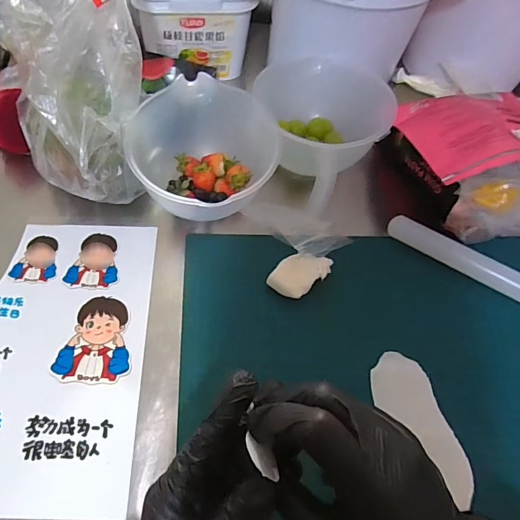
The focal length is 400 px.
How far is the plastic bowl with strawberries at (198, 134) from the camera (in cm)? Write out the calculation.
Edges: (149, 96), (252, 199)
Real size ≈ 16.1 cm
Size in pixels = √((252 − 149)² + (199 − 96)²) = 146 px
Depth = focal length × real size / size in pixels = 400 × 16.1 / 146 = 44.1 cm
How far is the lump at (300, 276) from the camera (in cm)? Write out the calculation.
Edges: (281, 295), (326, 257)
Real size ≈ 6.1 cm
Size in pixels = √((326 − 281)² + (295 − 257)²) = 59 px
Depth = focal length × real size / size in pixels = 400 × 6.1 / 59 = 41.4 cm
